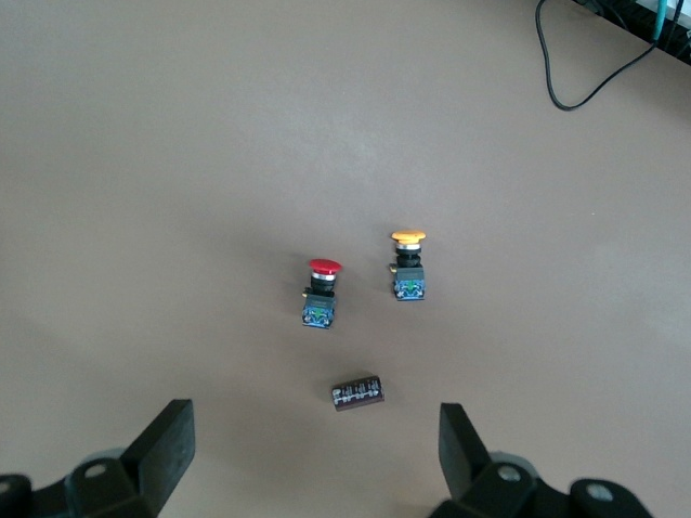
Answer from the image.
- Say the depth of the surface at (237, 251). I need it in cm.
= 51.5
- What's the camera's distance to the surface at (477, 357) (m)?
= 0.530
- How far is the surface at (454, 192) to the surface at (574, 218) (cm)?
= 15.1
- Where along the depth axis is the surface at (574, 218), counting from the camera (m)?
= 0.505
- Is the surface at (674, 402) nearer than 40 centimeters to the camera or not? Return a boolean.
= false
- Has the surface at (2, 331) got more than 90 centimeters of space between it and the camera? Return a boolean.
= false
